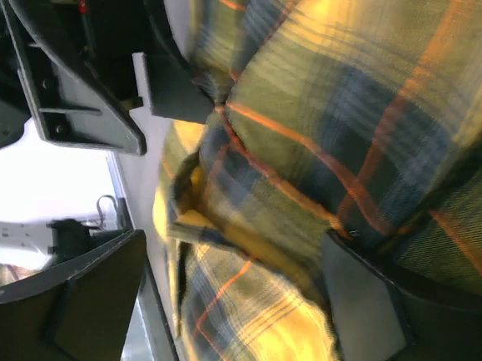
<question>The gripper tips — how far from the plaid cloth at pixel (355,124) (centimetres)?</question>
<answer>7.1 centimetres</answer>
